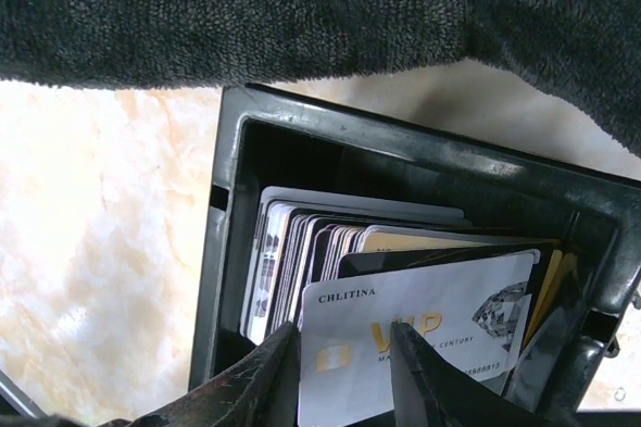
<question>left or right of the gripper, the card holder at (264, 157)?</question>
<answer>left</answer>
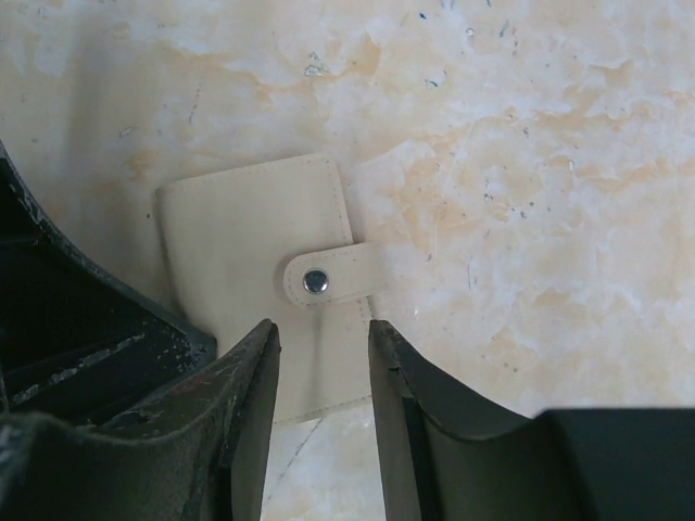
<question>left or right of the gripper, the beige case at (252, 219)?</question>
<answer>left</answer>
